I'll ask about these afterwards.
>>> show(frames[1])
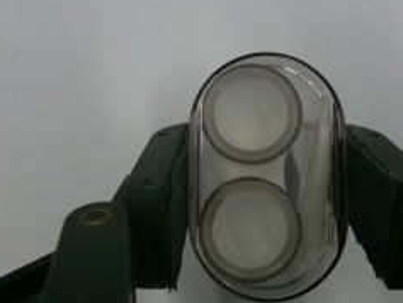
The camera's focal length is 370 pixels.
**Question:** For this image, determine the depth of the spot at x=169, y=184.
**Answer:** About 0.072 meters

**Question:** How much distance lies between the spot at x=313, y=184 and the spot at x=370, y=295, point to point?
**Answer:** About 0.062 meters

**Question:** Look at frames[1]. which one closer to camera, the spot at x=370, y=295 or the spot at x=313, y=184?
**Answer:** The spot at x=313, y=184

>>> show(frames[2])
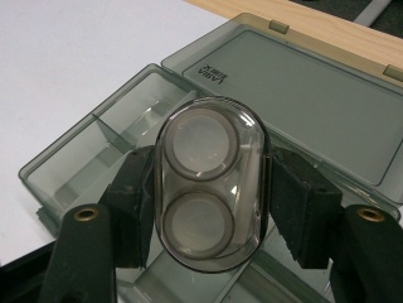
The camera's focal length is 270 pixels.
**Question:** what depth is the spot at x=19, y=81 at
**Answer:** About 0.275 meters

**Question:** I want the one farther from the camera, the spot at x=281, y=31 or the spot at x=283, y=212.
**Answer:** The spot at x=281, y=31

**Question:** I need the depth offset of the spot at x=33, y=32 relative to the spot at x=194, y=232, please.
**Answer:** About 0.233 meters

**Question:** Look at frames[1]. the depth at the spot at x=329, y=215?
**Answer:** About 0.080 meters

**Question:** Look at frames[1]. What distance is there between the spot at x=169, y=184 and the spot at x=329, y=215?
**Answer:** About 0.036 meters

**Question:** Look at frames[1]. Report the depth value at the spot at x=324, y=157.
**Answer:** About 0.081 meters

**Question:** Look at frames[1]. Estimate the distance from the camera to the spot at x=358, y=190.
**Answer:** About 0.078 meters

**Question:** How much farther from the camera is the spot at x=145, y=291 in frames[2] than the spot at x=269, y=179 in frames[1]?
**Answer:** 0.092 meters

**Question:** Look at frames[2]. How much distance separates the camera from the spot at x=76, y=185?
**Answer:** About 0.210 meters

